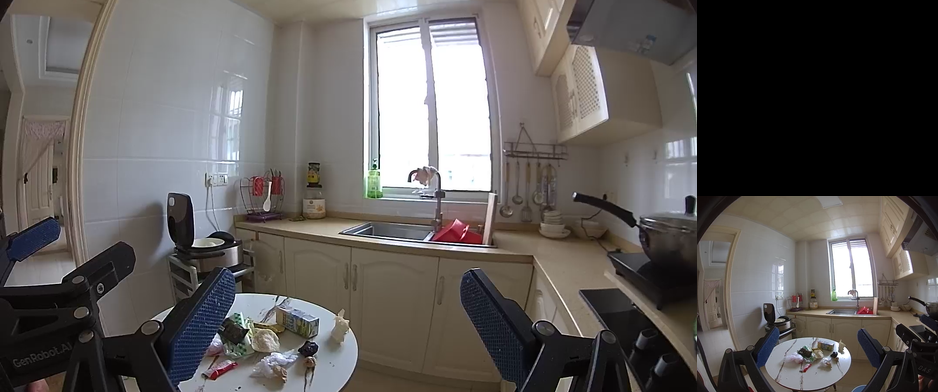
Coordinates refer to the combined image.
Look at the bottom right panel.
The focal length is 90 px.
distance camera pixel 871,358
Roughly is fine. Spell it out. Seven centimetres.
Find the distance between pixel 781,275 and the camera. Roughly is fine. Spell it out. One hundred forty-four centimetres.
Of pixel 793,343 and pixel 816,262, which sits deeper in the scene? Pixel 816,262.
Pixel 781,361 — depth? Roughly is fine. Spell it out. Forty-three centimetres.
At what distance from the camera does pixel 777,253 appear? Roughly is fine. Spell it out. One hundred thirty-three centimetres.
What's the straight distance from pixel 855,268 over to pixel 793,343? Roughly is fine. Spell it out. One hundred fifty-five centimetres.
